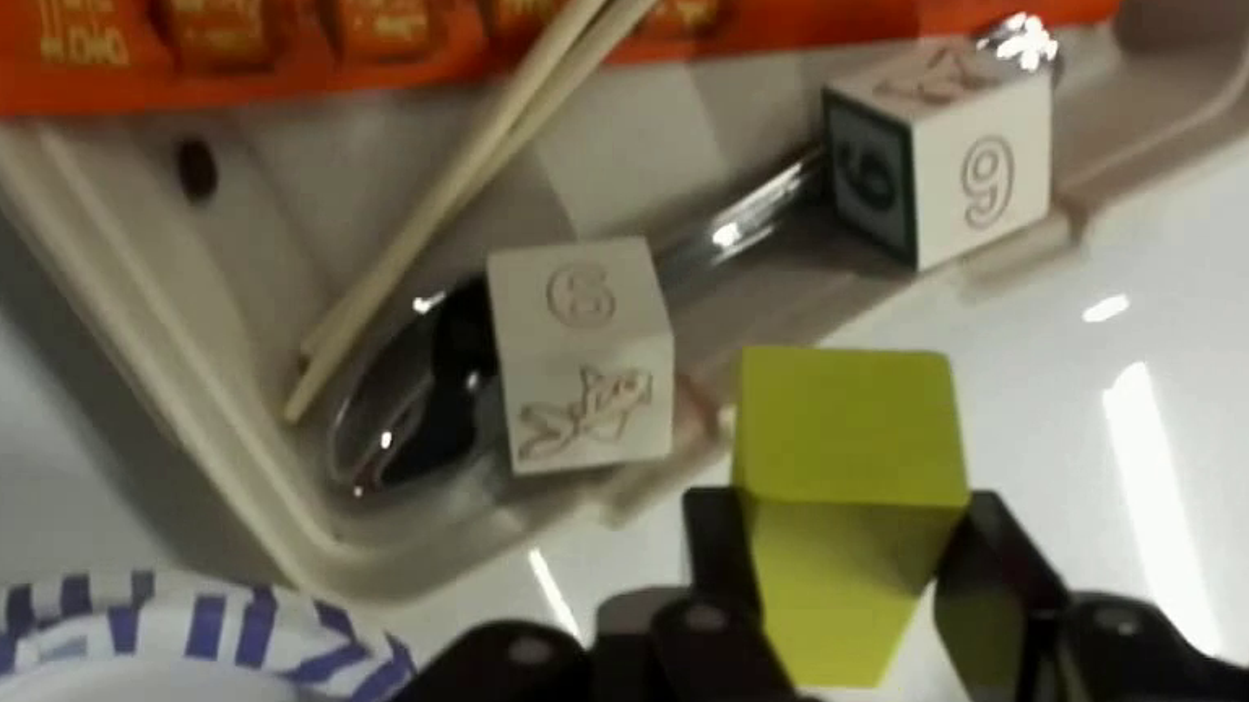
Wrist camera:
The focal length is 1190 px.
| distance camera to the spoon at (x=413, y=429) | 22.1 centimeters |
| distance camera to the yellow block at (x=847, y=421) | 16.2 centimeters |
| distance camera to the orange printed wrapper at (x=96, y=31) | 18.8 centimeters |
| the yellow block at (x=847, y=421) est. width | 2.8 centimeters |
